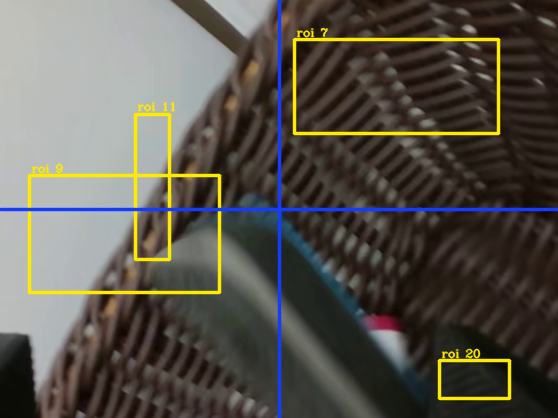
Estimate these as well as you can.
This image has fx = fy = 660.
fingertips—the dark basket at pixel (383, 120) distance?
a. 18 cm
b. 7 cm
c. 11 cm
c
